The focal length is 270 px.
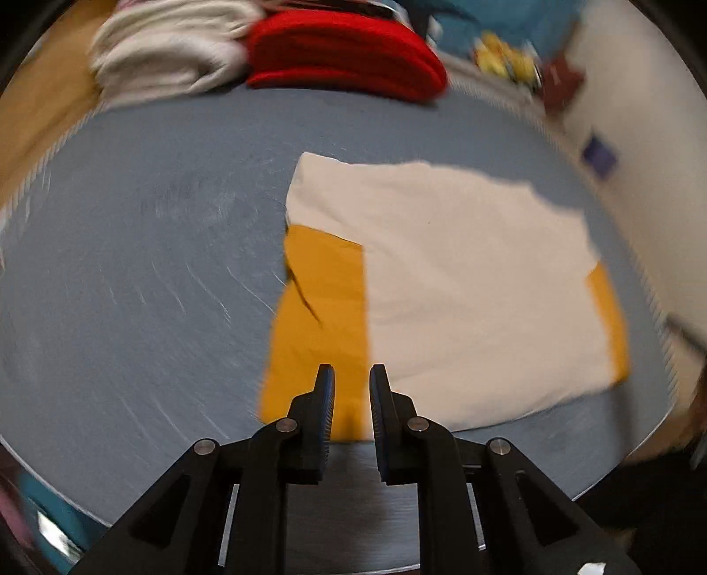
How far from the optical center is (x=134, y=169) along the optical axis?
363 mm

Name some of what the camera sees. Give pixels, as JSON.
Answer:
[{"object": "garment", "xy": [463, 283]}]

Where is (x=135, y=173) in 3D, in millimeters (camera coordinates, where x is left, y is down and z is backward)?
(419, -244, -358)

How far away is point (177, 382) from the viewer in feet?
0.768

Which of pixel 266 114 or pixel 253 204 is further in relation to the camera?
pixel 266 114

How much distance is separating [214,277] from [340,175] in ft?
0.741

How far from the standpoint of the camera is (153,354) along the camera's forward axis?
0.783 ft

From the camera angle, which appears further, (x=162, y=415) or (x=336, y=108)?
(x=336, y=108)

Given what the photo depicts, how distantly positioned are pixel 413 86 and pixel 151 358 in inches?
32.45

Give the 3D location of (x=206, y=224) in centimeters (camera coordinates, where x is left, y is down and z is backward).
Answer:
(20.5, -10.4, -33.3)

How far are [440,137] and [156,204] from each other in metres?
0.676

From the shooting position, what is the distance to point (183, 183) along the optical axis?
0.363 meters

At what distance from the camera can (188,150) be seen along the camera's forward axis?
410 mm

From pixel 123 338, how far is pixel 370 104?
793 mm

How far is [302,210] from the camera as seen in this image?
32.2 centimetres

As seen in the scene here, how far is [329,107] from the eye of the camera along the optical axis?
0.577 meters

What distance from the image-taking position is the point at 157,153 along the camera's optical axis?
1.286 feet

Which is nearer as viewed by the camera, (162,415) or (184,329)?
(162,415)
